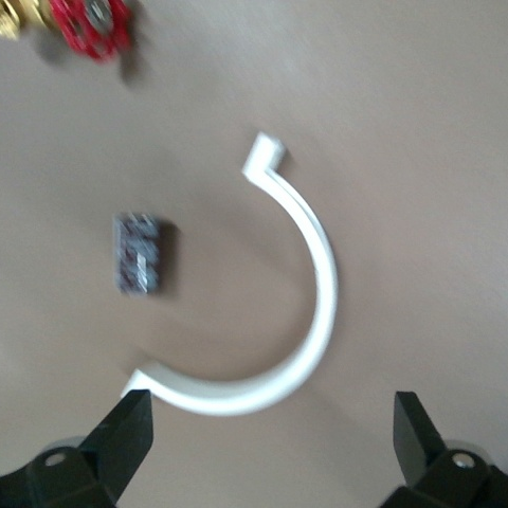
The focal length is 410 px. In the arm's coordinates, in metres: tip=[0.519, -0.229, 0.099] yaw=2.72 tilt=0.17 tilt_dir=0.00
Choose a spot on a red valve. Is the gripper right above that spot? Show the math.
Red valve: pixel (94, 25)
Where the gripper would land: (308, 328)
Offset right in the picture ≈ -0.109 m
Offset up in the picture ≈ 0.180 m
Picture right, in the arm's axes = (cos(yaw), sin(yaw)) = (cos(2.72), sin(2.72)) = (-0.912, 0.409)
Picture up, in the arm's axes = (-sin(yaw), cos(yaw)) = (-0.409, -0.912)
Move = offset right · picture right + offset up · picture up = -0.109 · (-0.912, 0.409) + 0.180 · (-0.409, -0.912) = (0.026, -0.209) m
Target = tip + move = (0.519, -0.229) + (0.026, -0.209) = (0.545, -0.438) m
Distance to move = √(0.026² + (-0.209)²) = 0.211 m
Lined up (within 0.02 m)? 0.211 ≥ 0.02, so no
